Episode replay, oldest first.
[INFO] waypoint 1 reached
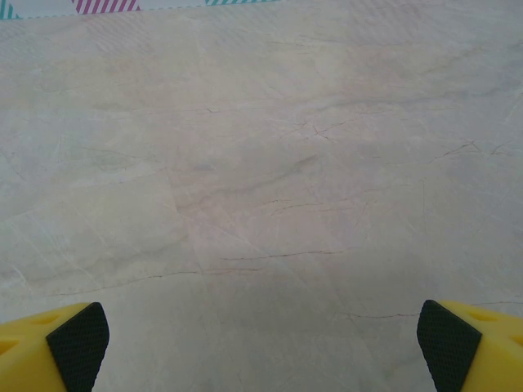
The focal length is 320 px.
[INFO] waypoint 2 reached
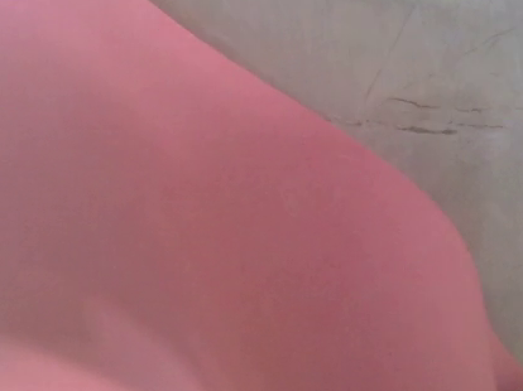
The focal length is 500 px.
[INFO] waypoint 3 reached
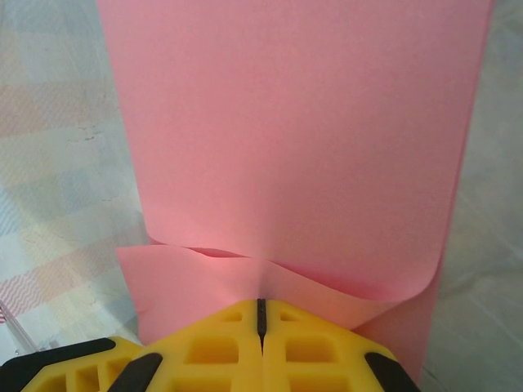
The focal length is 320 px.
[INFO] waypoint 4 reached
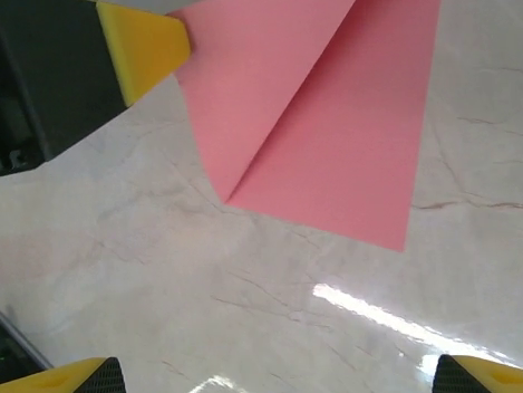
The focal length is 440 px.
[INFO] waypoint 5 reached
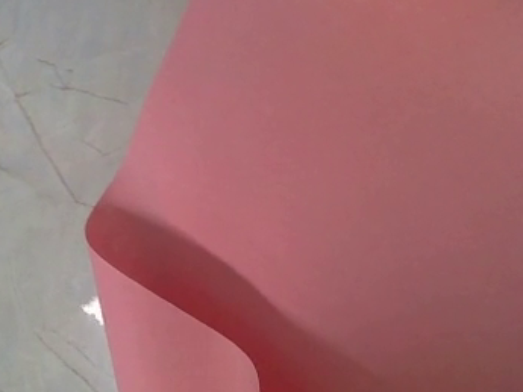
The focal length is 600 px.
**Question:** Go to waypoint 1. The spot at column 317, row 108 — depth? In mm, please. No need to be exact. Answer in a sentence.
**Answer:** The z-distance from the camera to the spot at column 317, row 108 is 242 mm.

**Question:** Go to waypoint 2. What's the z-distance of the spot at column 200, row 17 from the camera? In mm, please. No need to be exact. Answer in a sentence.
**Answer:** The spot at column 200, row 17 sits 100 mm from the camera.

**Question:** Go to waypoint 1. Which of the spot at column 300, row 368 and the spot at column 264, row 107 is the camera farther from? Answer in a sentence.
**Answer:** Comparing the spot at column 300, row 368 with the spot at column 264, row 107, the object at greater depth is the spot at column 264, row 107.

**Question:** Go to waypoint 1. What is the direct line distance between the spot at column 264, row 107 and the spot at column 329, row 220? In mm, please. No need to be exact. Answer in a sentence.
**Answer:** Between the spot at column 264, row 107 and the spot at column 329, row 220, the distance is 113 mm.

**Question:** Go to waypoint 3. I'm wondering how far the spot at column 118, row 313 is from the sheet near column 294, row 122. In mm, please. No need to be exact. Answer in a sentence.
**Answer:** distance from the sheet near column 294, row 122 to the spot at column 118, row 313 is roughly 166 mm

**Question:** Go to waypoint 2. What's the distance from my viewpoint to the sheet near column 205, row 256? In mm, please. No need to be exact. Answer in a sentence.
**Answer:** Judging by eye, the sheet near column 205, row 256 is 101 mm from the camera.

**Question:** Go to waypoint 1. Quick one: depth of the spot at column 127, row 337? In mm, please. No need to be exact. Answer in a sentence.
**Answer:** The spot at column 127, row 337 appears at a camera distance of 154 mm.

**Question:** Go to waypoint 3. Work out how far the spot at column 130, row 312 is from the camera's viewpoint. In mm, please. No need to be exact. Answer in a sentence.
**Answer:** From the lens, the spot at column 130, row 312 is about 169 mm away.

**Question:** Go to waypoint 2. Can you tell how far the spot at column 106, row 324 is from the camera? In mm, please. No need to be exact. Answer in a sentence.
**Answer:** The spot at column 106, row 324 lies at roughly 110 mm from the camera.

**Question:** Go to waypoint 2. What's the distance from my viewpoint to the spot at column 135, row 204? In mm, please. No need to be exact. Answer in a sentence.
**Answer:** The spot at column 135, row 204 is at a depth of 105 mm.

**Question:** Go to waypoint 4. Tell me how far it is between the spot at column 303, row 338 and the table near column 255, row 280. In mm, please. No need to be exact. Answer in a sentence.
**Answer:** The vector from the spot at column 303, row 338 to the table near column 255, row 280 has a length of 37 mm.

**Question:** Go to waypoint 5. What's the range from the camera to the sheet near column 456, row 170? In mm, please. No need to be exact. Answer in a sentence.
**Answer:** The estimated depth of the sheet near column 456, row 170 from the camera is 100 mm.

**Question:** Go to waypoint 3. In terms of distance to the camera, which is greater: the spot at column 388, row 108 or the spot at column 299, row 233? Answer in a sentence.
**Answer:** When the spot at column 388, row 108 and the spot at column 299, row 233 are compared by camera distance, the farther is the spot at column 299, row 233.

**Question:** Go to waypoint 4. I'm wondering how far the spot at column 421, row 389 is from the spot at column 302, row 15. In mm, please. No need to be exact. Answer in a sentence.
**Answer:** The distance from the spot at column 302, row 15 to the spot at column 421, row 389 is 154 mm.

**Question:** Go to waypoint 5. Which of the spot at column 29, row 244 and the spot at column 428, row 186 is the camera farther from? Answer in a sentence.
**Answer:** Out of the spot at column 29, row 244 and the spot at column 428, row 186, the one further from the camera is the spot at column 29, row 244.

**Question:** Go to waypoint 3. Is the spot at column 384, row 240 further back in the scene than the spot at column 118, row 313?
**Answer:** no

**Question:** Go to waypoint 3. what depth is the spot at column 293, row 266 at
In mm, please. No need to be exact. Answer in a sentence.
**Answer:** From the lens, the spot at column 293, row 266 is about 81 mm away.

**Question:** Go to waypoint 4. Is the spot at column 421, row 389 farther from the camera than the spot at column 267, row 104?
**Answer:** no

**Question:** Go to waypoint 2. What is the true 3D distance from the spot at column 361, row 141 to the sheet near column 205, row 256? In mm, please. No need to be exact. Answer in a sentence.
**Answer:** As the crow flies, the spot at column 361, row 141 to the sheet near column 205, row 256 is 39 mm.

